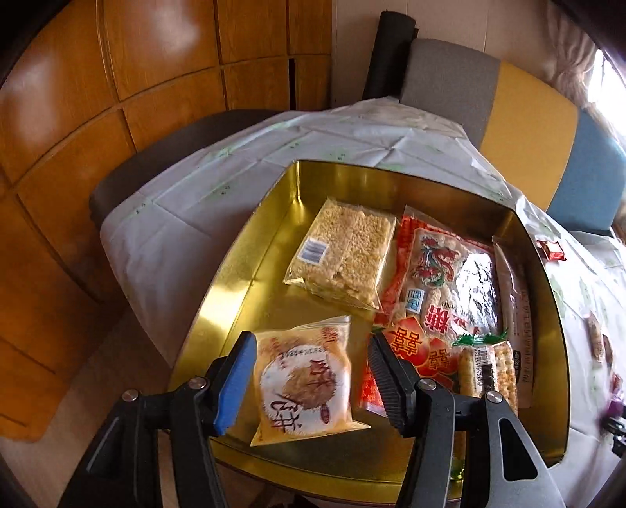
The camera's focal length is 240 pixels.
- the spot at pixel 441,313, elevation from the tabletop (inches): 0.8
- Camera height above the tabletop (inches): 6.8
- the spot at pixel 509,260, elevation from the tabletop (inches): 1.0
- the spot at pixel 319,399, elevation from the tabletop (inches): 1.0
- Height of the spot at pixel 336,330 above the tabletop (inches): 0.8
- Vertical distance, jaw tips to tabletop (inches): 1.8
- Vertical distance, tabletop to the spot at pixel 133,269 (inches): 0.0
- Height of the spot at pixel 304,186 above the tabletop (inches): 0.7
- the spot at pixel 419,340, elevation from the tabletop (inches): 0.6
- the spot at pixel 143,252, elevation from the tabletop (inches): 0.0
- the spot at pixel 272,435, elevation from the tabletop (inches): 0.9
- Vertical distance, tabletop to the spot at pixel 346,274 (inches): 0.8
